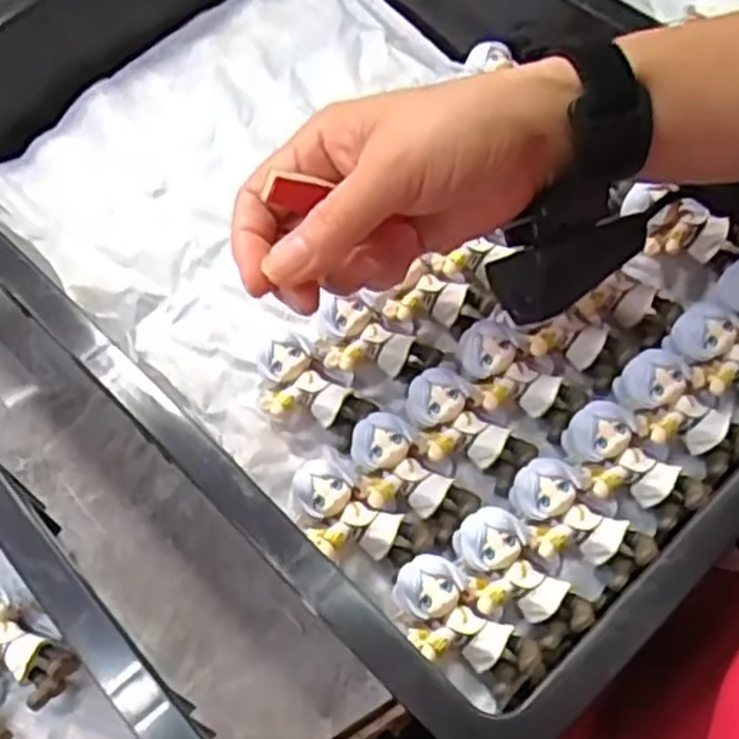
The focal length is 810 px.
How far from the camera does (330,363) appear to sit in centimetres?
38.6

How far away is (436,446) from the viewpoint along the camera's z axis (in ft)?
1.155

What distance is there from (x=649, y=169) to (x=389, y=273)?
111mm

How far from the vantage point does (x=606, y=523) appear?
326 mm

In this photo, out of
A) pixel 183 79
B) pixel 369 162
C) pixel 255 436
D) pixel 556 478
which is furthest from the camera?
pixel 183 79

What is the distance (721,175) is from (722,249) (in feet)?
0.223

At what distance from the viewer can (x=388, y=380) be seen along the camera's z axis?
39.3 cm

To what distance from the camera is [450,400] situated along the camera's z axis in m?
0.357

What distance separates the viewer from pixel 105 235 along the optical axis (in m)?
0.446

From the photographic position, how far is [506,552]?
31.9 cm

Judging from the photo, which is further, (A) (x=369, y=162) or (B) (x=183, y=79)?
(B) (x=183, y=79)

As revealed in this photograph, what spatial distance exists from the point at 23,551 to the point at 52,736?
0.337ft

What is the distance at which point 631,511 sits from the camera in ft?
1.148

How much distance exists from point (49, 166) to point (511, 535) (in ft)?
1.075

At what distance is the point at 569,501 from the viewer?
0.331 meters

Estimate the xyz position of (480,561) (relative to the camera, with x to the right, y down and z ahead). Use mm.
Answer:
(45, 78, 320)

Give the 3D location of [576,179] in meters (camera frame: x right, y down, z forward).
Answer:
(0.080, -0.071, 0.322)

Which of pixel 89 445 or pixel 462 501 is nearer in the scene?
pixel 462 501

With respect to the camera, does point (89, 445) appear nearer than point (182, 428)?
No

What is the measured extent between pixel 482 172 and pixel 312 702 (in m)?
0.229

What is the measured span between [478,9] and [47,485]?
0.340 m

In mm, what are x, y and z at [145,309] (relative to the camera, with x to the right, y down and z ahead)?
(-116, -29, 430)

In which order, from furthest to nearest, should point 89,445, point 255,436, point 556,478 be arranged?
point 89,445 > point 255,436 > point 556,478
